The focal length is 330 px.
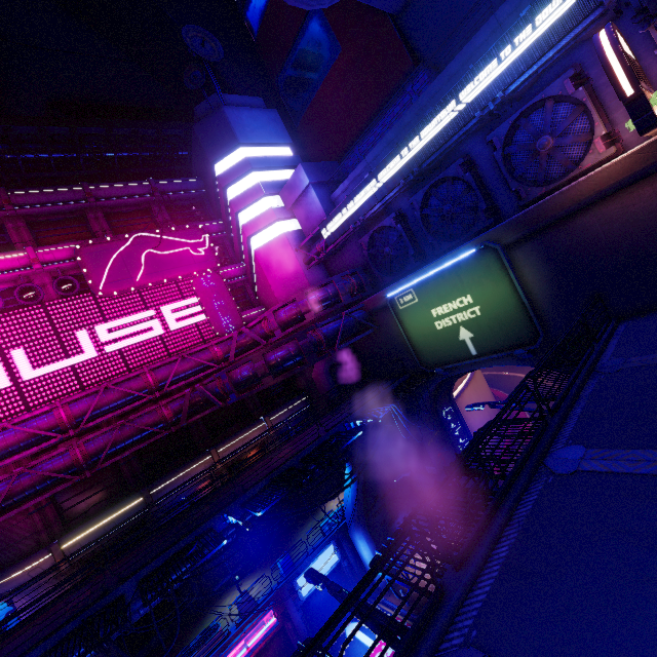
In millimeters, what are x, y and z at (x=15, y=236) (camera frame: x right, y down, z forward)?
(-22391, -6581, 23531)

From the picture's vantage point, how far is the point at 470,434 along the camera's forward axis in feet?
89.8

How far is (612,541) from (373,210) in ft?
66.6

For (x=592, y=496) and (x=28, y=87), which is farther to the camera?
(x=28, y=87)

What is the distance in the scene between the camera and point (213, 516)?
14180mm

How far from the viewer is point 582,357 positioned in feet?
40.6

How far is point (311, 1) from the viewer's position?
635 inches

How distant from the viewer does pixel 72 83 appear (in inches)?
1914

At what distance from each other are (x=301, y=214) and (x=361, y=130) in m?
9.54

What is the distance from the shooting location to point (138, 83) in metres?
53.2

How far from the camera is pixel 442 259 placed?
18047mm

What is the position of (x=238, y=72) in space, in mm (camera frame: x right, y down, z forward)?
(-10314, -29409, 37719)

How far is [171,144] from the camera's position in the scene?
126ft

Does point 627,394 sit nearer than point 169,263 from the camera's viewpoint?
Yes

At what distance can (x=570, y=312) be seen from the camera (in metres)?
14.9

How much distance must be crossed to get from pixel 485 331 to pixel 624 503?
12644 mm

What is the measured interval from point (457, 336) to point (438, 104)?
1204cm

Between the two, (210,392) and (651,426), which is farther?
(210,392)

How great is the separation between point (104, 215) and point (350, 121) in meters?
23.0

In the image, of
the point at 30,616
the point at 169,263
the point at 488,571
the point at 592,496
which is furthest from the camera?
the point at 169,263

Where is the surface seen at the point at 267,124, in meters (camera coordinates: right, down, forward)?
(-5.89, -19.64, 31.66)

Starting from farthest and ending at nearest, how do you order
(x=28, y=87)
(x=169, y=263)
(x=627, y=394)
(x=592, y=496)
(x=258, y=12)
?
1. (x=28, y=87)
2. (x=258, y=12)
3. (x=169, y=263)
4. (x=627, y=394)
5. (x=592, y=496)

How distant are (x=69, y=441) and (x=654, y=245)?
3281 centimetres
